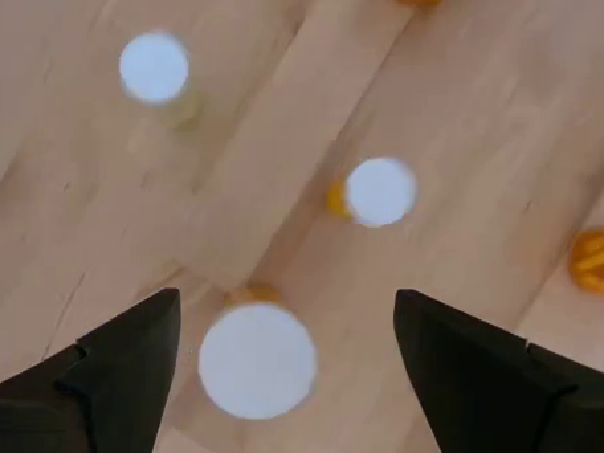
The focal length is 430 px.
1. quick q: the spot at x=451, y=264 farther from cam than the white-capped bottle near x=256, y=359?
Yes.
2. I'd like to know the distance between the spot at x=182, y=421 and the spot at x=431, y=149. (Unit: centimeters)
19.6
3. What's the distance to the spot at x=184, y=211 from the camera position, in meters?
0.219
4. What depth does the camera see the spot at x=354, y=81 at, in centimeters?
22.9
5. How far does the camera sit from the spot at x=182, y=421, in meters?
0.222
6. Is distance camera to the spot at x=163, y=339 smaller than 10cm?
Yes.
